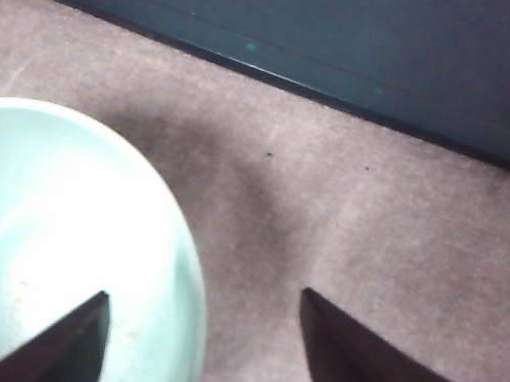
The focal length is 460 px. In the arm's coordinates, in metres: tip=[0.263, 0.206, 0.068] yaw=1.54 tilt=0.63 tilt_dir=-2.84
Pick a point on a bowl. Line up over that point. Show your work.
Bowl: at (13, 209)
Spot straight below the gripper: (207, 304)
Offset right in the picture ≈ -0.080 m
Offset up in the picture ≈ 0.034 m
Picture right, in the arm's axes = (cos(yaw), sin(yaw)) = (cos(1.54), sin(1.54)) = (0.031, 1.000)
Picture up, in the arm's axes = (-sin(yaw), cos(yaw)) = (-1.000, 0.031)
Move = offset right × picture right + offset up × picture up = -0.080 × (0.031, 1.000) + 0.034 × (-1.000, 0.031) = (-0.036, -0.079) m
Goal = tip + move = (0.263, 0.206) + (-0.036, -0.079) = (0.227, 0.127) m
Distance to move = √((-0.036)² + (-0.079)²) = 0.087 m
Lined up before the move (within 0.02 m)? 0.087 ≥ 0.02, so no
